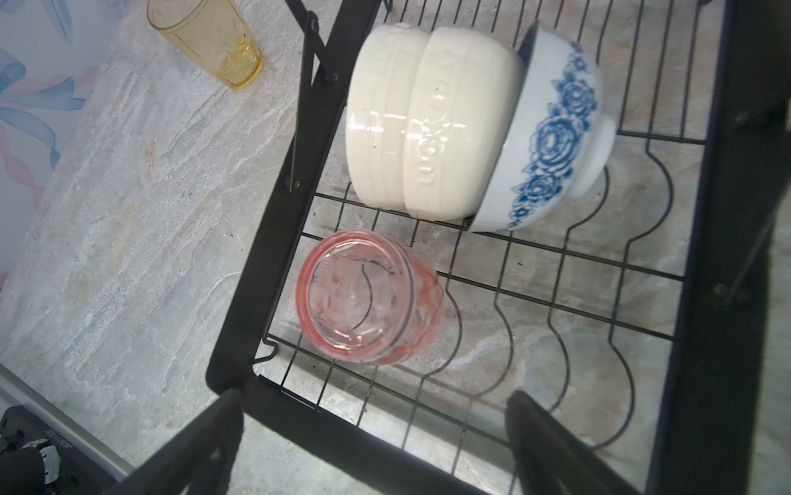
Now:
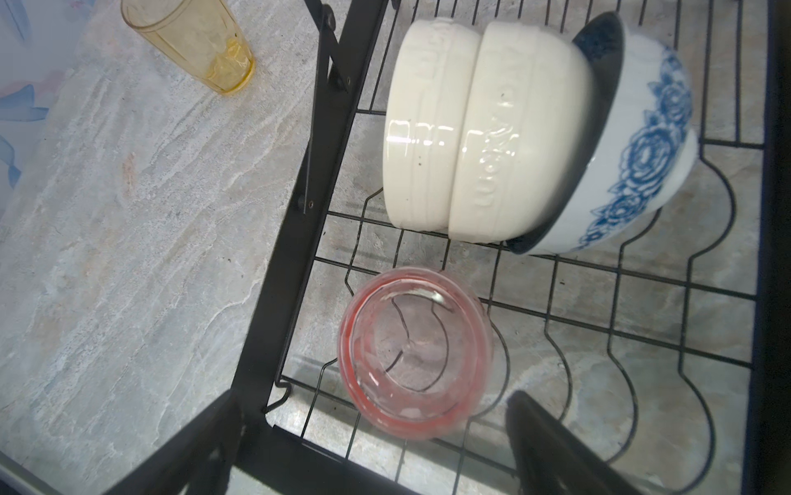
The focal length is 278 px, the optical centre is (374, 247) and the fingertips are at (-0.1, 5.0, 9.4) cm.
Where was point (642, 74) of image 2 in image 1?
[547, 73]
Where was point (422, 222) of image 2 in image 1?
[383, 200]
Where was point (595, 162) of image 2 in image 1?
[508, 145]
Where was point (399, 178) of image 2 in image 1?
[359, 159]
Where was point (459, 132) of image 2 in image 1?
[405, 120]
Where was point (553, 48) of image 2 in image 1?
[487, 51]
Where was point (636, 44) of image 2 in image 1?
[546, 47]
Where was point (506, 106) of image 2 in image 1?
[439, 98]
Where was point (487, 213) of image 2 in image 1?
[431, 190]
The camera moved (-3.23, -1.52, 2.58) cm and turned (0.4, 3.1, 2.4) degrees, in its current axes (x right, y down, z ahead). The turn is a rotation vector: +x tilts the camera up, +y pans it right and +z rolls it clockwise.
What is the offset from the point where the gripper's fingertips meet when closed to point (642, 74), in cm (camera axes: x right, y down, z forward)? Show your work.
In image 1: (547, 73)
Lens distortion: small
With the camera's turn undone = (547, 73) rotated by (-0.4, -3.1, -2.4) degrees = (519, 74)
Shift in x = 519 − 642 = -123 px
Pixels from centre = 519 − 374 = 145 px
Depth = (focal length × move right − pixels from centre × move ahead) / shift = (278 × (-3.23) − 145 × 2.58) / (-123) = (-897.94 − 374.1) / (-123) = -1272.04 / (-123) = 10.3 cm
Right of the camera ≈ 10.0 cm
Down from the camera ≈ -6.0 cm
Offset = (right, down, depth) − fingertips = (10.0, -6.0, 10.3) − (-0.1, 5.0, 9.4) = (10.1, -11.0, 0.9) cm
Between the fingers? no
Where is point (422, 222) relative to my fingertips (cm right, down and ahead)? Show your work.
In image 1: (383, 200)
Lens distortion: small
With the camera's turn undone = (383, 200) rotated by (-0.4, -3.1, -2.4) degrees = (366, 202)
Shift in x = 366 − 422 = -56 px
Pixels from centre = 366 − 374 = -8 px
Depth = (focal length × move right − pixels from centre × move ahead) / shift = (278 × (-3.23) − (-8) × 2.58) / (-56) = (-897.94 − (-20.64)) / (-56) = -877.3 / (-56) = 15.7 cm
Right of the camera = (x − centre x) × depth / focal length = (422 − 374) × 15.7 / 278 = 2.7 cm
Down from the camera = (y − centre y) × depth / focal length = (222 − 247) × 15.7 / 278 = -1.4 cm
Offset = (right, down, depth) − fingertips = (2.7, -1.4, 15.7) − (-0.1, 5.0, 9.4) = (2.8, -6.4, 6.3) cm
Between the fingers? no
